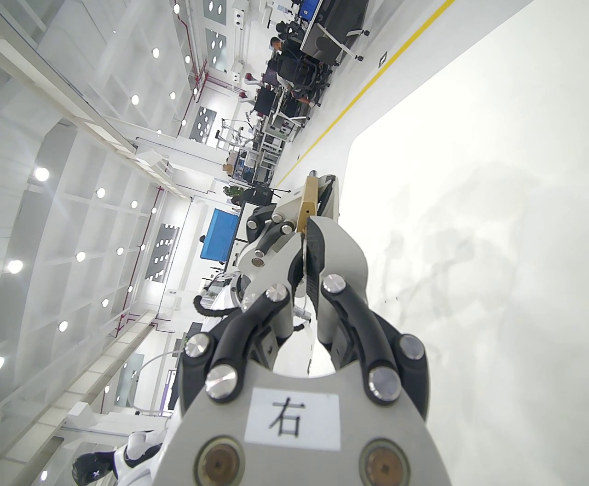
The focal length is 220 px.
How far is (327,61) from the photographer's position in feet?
11.192

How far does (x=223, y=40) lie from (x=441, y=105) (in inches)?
290.00

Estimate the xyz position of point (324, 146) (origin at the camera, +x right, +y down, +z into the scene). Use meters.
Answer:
(0.352, -1.242, 3.106)

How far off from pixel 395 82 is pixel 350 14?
139.7 cm

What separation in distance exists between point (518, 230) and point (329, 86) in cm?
426.1

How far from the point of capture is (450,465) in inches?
7.41

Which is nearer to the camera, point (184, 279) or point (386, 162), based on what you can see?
point (386, 162)

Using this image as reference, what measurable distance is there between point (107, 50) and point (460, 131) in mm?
4950

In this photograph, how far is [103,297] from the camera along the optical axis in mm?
4694

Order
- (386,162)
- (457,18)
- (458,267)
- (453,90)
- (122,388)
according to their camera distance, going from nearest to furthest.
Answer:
1. (458,267)
2. (453,90)
3. (386,162)
4. (457,18)
5. (122,388)

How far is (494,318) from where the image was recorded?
0.190 meters

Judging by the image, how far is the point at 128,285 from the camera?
18.287 feet

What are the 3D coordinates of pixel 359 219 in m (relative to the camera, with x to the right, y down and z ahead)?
(0.117, -0.028, 0.436)

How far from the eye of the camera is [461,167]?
255 millimetres

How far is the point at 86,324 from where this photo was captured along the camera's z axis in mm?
4276

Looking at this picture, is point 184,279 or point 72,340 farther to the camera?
point 184,279

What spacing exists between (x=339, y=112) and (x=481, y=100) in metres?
2.986

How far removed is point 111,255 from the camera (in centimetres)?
474.3

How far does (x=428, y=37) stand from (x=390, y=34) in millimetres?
738

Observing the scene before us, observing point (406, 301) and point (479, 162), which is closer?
point (479, 162)

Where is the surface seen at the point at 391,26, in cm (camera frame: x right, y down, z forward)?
(88.0, -201.8, 202.3)

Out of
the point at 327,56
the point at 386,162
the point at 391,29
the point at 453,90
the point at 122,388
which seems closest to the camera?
the point at 453,90

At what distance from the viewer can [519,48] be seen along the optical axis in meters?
0.209
